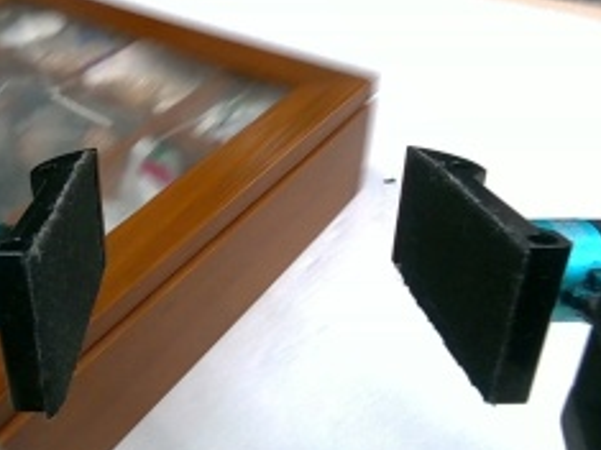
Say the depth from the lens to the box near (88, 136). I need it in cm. 22.3 cm
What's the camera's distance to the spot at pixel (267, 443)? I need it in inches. 7.5 in
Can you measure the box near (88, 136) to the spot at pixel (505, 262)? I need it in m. 0.188 m
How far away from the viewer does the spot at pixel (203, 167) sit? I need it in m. 0.196 m
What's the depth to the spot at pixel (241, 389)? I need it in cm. 20.3 cm
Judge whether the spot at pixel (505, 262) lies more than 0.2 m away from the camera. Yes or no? no
